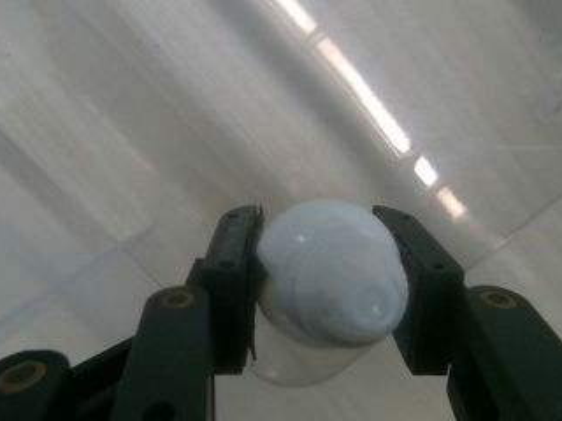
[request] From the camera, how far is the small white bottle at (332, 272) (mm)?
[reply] 69 mm
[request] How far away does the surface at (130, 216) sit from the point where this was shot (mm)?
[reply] 144 mm
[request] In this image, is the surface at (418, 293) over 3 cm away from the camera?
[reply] yes
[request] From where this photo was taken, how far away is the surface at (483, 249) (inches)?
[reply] 5.9 in
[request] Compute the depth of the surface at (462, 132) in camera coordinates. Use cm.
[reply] 13.9 cm
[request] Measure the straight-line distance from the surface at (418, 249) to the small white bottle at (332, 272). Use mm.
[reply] 24 mm
